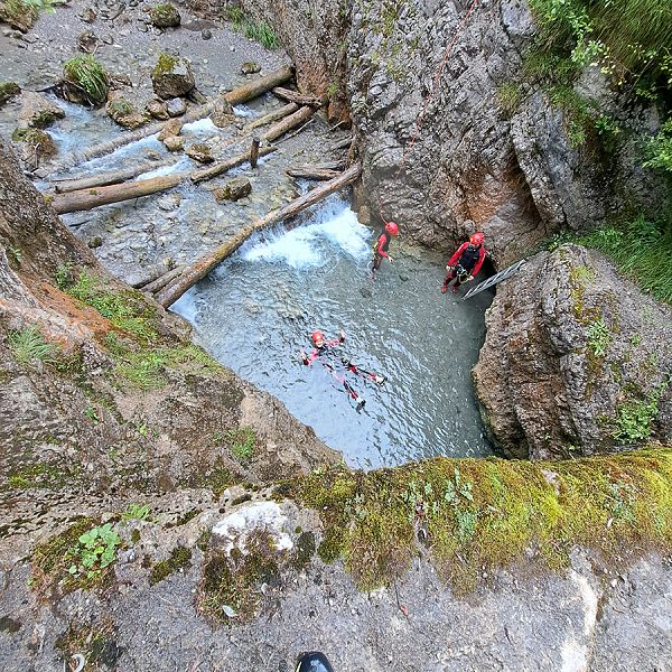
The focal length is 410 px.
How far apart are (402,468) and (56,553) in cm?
234

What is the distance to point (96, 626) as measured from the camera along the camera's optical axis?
7.55 feet

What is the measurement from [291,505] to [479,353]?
260 inches

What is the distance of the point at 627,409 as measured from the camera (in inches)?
235

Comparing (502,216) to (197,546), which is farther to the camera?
(502,216)

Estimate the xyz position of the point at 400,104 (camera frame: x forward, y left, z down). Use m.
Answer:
(10.25, -1.60, -5.76)

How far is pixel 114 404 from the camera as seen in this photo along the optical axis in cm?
439

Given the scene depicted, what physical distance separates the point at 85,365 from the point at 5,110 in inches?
419

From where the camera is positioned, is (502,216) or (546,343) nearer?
(546,343)

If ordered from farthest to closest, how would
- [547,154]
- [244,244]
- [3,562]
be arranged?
1. [244,244]
2. [547,154]
3. [3,562]

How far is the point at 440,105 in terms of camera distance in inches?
372

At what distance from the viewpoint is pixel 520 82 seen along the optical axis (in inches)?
325

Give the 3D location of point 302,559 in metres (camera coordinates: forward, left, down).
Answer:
(2.71, 0.22, 1.47)

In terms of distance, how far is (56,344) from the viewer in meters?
4.32

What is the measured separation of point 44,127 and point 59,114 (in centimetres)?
61

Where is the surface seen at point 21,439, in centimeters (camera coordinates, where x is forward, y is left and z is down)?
(312, 238, 78)

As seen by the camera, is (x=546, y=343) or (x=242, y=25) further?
(x=242, y=25)

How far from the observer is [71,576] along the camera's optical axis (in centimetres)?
238

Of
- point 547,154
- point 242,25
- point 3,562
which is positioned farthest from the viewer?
point 242,25

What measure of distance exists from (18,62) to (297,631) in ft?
54.6

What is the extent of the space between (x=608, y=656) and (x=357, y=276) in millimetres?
8072

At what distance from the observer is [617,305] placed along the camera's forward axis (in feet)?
22.1

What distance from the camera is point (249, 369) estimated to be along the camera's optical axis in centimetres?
794
